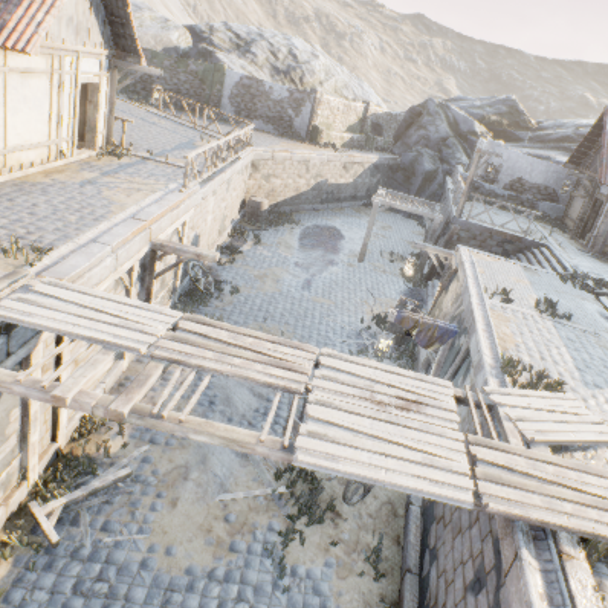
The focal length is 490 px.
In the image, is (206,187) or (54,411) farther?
(206,187)

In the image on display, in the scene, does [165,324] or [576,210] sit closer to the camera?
[165,324]

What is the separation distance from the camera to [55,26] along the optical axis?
12.1 meters

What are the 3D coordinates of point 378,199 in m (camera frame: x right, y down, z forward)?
(3.31, -4.66, 20.95)

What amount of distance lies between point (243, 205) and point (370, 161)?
11.1 metres

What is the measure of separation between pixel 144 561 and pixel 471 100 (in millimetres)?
43408

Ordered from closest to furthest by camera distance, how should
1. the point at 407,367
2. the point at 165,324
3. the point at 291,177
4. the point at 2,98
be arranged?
the point at 165,324 < the point at 2,98 < the point at 407,367 < the point at 291,177

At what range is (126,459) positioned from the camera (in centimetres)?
964

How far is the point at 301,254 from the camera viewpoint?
21.6 m

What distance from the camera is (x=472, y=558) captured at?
21.4 ft

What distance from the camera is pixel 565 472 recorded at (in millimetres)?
5964

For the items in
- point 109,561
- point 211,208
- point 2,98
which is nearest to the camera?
point 109,561

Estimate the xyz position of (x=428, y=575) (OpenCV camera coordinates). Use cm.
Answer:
(196, 415, 767)

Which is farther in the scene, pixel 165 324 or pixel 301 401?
pixel 301 401

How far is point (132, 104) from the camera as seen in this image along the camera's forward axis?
90.6ft

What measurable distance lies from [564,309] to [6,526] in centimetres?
1260

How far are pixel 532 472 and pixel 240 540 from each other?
5028 mm

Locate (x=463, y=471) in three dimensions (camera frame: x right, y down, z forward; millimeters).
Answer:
(1864, 1910, 5604)

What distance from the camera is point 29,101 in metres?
12.1

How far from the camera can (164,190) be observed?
1389 centimetres

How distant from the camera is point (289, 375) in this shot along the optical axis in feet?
21.9

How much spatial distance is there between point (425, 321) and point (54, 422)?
23.5ft

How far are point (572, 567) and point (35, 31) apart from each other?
12.7 metres
